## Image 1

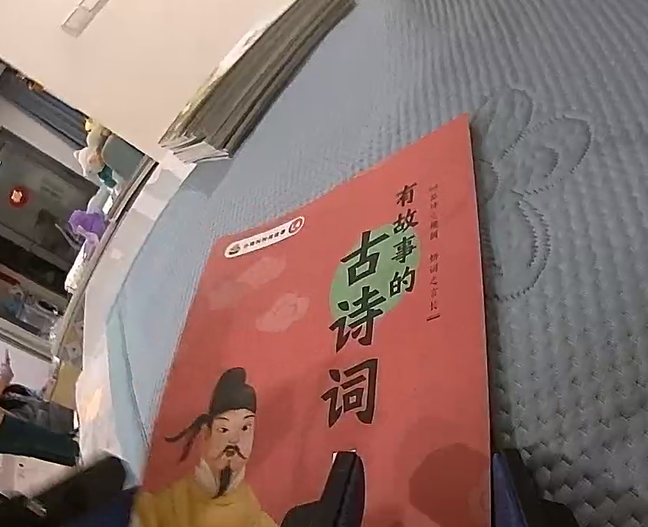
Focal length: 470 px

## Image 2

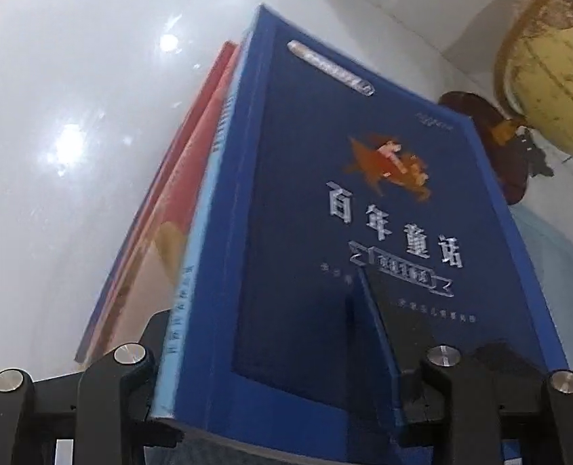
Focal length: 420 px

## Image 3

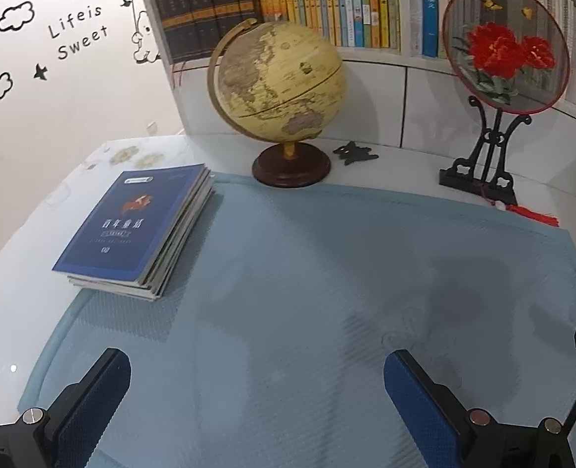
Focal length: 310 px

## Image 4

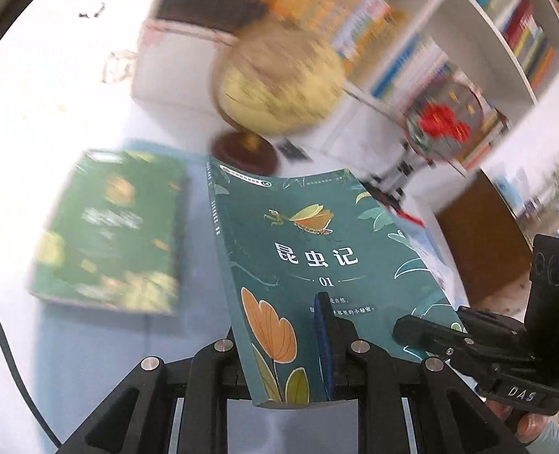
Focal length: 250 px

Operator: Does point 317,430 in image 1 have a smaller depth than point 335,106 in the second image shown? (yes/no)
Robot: Yes.
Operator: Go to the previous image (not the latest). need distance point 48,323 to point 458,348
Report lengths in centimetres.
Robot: 54.9 cm.
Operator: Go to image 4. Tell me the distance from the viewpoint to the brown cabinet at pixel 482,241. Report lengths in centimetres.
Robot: 57.6 cm.
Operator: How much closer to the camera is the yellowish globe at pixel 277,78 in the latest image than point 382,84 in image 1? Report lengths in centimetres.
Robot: 4.4 cm.
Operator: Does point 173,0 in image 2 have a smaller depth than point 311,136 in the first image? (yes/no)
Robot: Yes.
